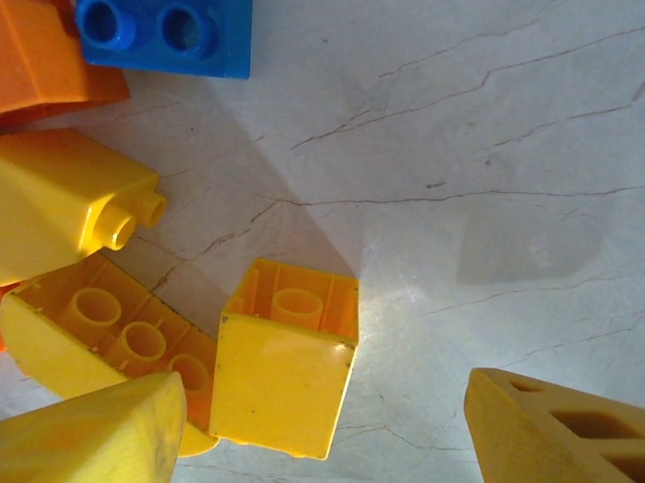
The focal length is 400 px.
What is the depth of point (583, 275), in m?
0.109
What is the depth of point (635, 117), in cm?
9.4
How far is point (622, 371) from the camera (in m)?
0.119
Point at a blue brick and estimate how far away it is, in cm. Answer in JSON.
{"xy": [200, 37], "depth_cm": 7.5}
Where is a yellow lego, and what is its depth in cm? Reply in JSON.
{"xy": [287, 341], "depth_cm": 8.8}
